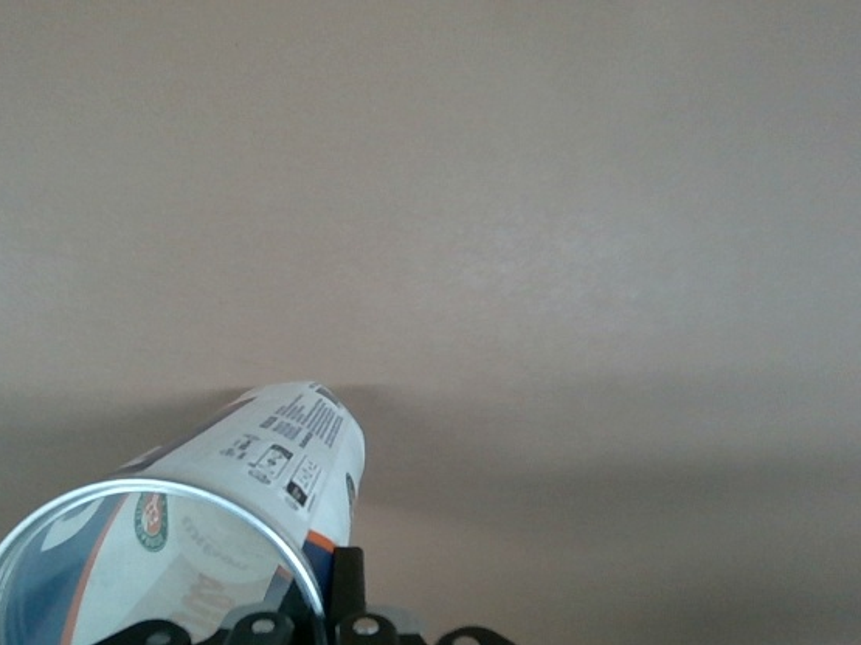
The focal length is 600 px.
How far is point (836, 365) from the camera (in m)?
0.419
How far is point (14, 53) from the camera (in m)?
0.334
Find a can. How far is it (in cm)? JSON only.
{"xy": [110, 574], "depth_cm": 18.3}
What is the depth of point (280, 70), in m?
0.354
